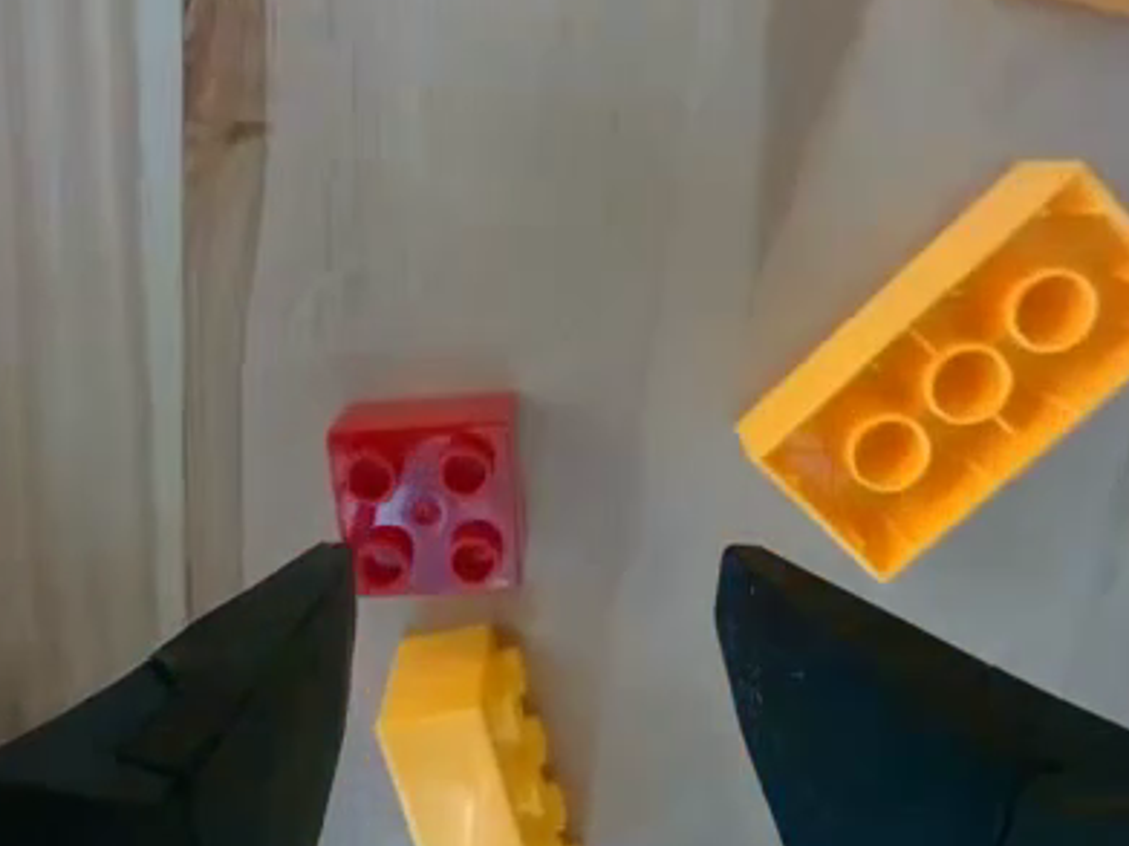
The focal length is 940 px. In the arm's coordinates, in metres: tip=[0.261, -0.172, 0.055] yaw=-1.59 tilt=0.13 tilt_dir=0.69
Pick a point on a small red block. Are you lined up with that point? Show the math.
Small red block: at (425, 492)
Going straight down, the gripper lands at: (555, 438)
Offset right in the image ≈ -0.022 m
Offset up in the image ≈ -0.005 m
Image right, in the arm's axes = (cos(yaw), sin(yaw)) = (cos(-1.59), sin(-1.59)) = (-0.019, -1.000)
Image up, in the arm's axes = (-sin(yaw), cos(yaw)) = (1.000, -0.019)
Move = offset right × image right + offset up × image up = -0.022 × (-0.019, -1.000) + (-0.005) × (1.000, -0.019) = (-0.005, 0.022) m
New position = tip + move = (0.261, -0.172) + (-0.005, 0.022) = (0.256, -0.150) m
Length of the move = √((-0.005)² + 0.022²) = 0.023 m
Lined up (within 0.02 m)? 0.023 ≥ 0.02, so no
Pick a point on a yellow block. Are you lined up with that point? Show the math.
Yellow block: at (477, 766)
Going straight down, the gripper lands at: (555, 438)
Offset right in the image ≈ -0.012 m
Offset up in the image ≈ -0.052 m
Image right, in the arm's axes = (cos(yaw), sin(yaw)) = (cos(-1.59), sin(-1.59)) = (-0.019, -1.000)
Image up, in the arm's axes = (-sin(yaw), cos(yaw)) = (1.000, -0.019)
Move = offset right × image right + offset up × image up = -0.012 × (-0.019, -1.000) + (-0.052) × (1.000, -0.019) = (-0.052, 0.013) m
New position = tip + move = (0.261, -0.172) + (-0.052, 0.013) = (0.209, -0.159) m
Length of the move = √((-0.052)² + 0.013²) = 0.054 m
Lined up (within 0.02 m)? 0.054 ≥ 0.02, so no
